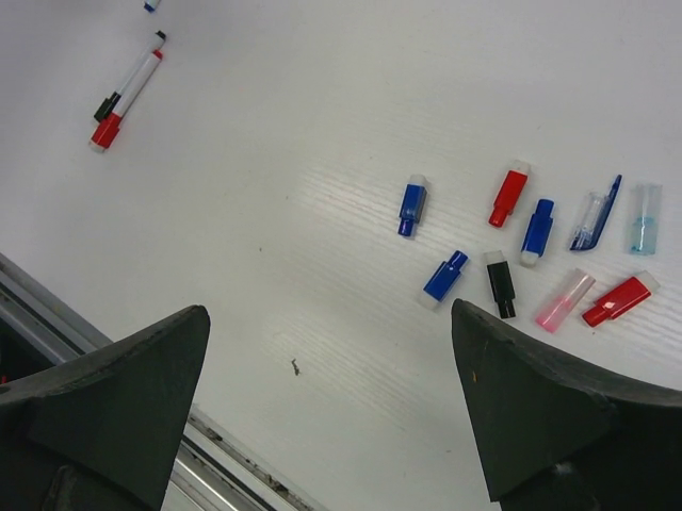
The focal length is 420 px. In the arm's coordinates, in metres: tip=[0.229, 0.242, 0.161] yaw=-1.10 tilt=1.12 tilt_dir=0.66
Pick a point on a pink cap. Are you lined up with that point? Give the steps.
Pink cap: at (577, 284)
Spot straight below the gripper: (413, 327)
Error right in the picture ≈ 0.097 m
Error up in the picture ≈ 0.020 m
Picture right, in the arm's axes = (cos(yaw), sin(yaw)) = (cos(-1.10), sin(-1.10)) = (0.454, -0.891)
Picture up, in the arm's axes = (-sin(yaw), cos(yaw)) = (0.891, 0.454)
Move = error right × picture right + error up × picture up = 0.097 × (0.454, -0.891) + 0.020 × (0.891, 0.454) = (0.062, -0.077) m
Target = tip + move = (0.229, 0.242) + (0.062, -0.077) = (0.291, 0.165) m
Length of the move = √(0.062² + (-0.077)²) = 0.099 m
Lined up (within 0.02 m)? 0.099 ≥ 0.02, so no
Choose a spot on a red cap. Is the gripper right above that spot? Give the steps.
Red cap: at (104, 133)
Spot straight below the gripper: (413, 327)
Error right in the picture ≈ -0.277 m
Error up in the picture ≈ 0.185 m
Picture right, in the arm's axes = (cos(yaw), sin(yaw)) = (cos(-1.10), sin(-1.10)) = (0.454, -0.891)
Picture up, in the arm's axes = (-sin(yaw), cos(yaw)) = (0.891, 0.454)
Move = error right × picture right + error up × picture up = -0.277 × (0.454, -0.891) + 0.185 × (0.891, 0.454) = (0.039, 0.331) m
Target = tip + move = (0.229, 0.242) + (0.039, 0.331) = (0.268, 0.573) m
Length of the move = √(0.039² + 0.331²) = 0.333 m
Lined up (within 0.02 m)? 0.333 ≥ 0.02, so no
